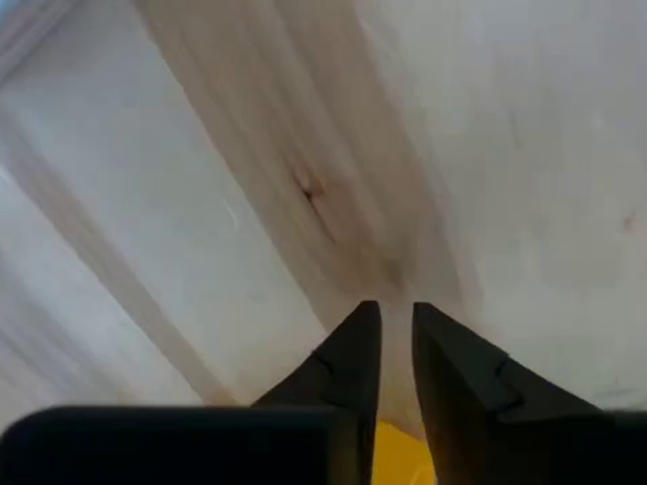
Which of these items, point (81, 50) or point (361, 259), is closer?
point (81, 50)

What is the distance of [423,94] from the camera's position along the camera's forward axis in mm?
93

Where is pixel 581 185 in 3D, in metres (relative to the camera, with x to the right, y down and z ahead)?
(0.063, -0.014, 0.103)

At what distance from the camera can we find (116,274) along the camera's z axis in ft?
0.371

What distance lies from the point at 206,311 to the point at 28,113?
5.9cm

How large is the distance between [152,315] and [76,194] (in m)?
0.036

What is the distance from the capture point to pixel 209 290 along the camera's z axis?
0.379 feet

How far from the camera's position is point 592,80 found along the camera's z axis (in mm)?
91

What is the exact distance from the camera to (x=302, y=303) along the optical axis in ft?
0.388

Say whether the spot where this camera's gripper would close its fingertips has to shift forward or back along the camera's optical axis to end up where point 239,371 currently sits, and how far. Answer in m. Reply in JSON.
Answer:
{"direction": "forward", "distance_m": 0.021}

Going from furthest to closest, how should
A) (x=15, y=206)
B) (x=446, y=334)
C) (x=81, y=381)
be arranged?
(x=81, y=381) > (x=15, y=206) > (x=446, y=334)

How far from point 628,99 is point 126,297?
130 mm

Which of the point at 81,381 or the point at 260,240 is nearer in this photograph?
the point at 260,240

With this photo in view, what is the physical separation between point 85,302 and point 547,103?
0.122 m

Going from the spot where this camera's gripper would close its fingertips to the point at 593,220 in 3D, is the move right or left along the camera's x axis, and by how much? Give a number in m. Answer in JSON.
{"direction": "right", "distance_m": 0.051}

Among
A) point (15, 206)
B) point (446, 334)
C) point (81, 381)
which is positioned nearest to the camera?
point (446, 334)

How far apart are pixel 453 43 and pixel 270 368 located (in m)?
0.097

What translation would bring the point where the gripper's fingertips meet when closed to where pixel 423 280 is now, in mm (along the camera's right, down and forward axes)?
(8, -9, 7)

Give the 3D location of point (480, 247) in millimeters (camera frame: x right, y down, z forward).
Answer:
(41, 1, 111)

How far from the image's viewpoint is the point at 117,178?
0.332 feet

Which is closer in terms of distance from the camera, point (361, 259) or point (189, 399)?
point (361, 259)

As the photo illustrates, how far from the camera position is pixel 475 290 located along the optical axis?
117mm

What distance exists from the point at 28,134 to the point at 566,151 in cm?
11.9

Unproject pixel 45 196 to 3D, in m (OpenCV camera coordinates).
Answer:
(-0.062, -0.010, 0.103)

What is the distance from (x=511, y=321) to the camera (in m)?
0.122

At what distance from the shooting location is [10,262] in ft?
0.364

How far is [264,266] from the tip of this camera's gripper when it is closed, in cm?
3.6
